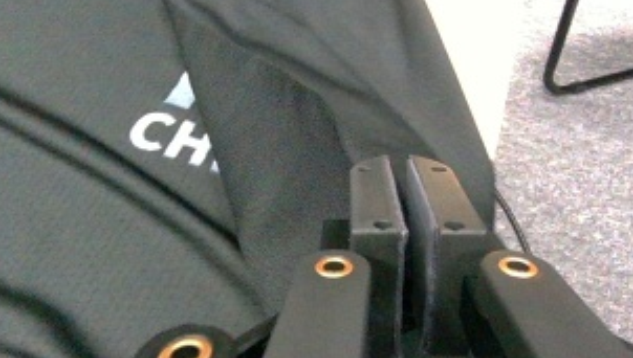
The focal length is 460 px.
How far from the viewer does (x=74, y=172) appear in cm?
16.9

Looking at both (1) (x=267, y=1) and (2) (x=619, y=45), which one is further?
(2) (x=619, y=45)

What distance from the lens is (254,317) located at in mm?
131

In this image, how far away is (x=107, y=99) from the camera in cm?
18.5

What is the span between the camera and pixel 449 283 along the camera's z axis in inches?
3.11

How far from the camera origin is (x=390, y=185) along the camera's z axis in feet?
0.323

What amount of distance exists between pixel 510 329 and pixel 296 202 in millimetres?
96

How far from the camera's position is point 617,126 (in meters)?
0.959

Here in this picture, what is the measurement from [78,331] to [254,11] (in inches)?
5.56

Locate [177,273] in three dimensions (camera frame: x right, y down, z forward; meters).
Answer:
(-0.044, 0.030, 0.149)

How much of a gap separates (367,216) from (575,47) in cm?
122.9

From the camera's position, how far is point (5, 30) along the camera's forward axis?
206 millimetres

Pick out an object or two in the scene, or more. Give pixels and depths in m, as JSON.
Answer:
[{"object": "shirt", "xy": [42, 185], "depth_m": 0.168}]

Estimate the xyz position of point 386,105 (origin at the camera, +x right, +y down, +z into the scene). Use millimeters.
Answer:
(27, -28, 172)

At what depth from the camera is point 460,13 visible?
7.99 inches

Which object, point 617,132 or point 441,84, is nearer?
point 441,84

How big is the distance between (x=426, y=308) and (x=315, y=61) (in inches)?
5.02
